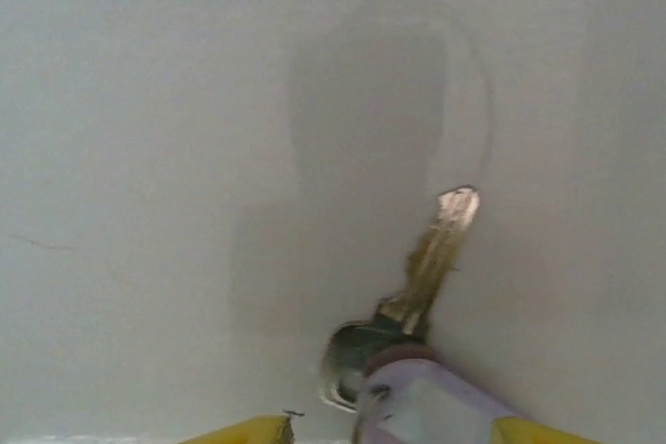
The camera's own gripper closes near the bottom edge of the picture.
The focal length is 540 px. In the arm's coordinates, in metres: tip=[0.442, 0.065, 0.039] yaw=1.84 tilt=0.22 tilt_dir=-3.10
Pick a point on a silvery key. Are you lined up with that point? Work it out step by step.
Silvery key: pixel (426, 275)
Where the gripper would land: (385, 392)
Gap right in the image ≈ 0.009 m
Gap up in the image ≈ 0.024 m
Image right, in the arm's axes = (cos(yaw), sin(yaw)) = (cos(1.84), sin(1.84)) = (-0.266, 0.964)
Image up, in the arm's axes = (-sin(yaw), cos(yaw)) = (-0.964, -0.266)
Move = gap right · image right + gap up · image up = 0.009 · (-0.266, 0.964) + 0.024 · (-0.964, -0.266) = (-0.026, 0.002) m
Target = tip + move = (0.442, 0.065) + (-0.026, 0.002) = (0.416, 0.067) m
Length of the move = √((-0.026)² + 0.002²) = 0.026 m
Lined up (within 0.02 m)? 0.026 ≥ 0.02, so no
